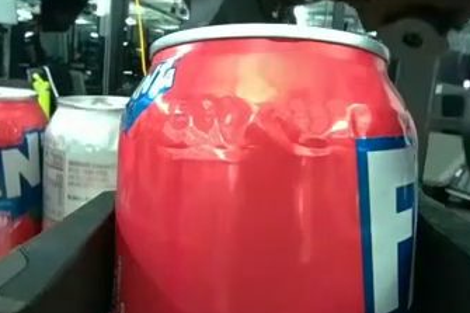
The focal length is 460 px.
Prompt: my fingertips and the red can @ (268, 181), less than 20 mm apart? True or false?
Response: False.

